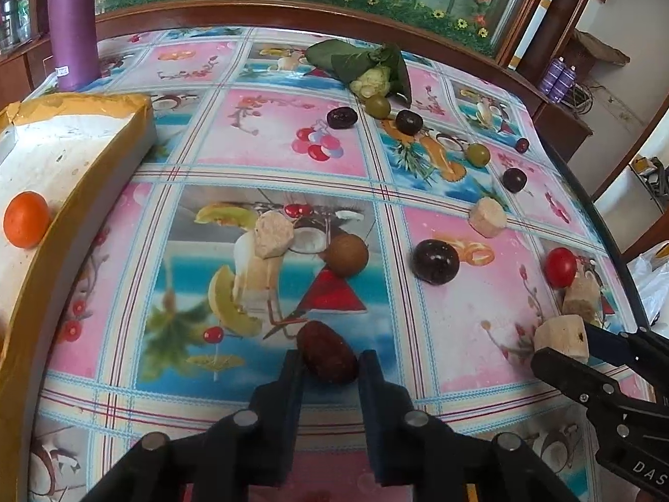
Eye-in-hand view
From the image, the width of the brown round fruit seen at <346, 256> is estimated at 2.2 centimetres.
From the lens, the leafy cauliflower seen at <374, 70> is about 26.6 centimetres away.
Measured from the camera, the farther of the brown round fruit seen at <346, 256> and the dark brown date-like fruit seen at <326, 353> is the brown round fruit.
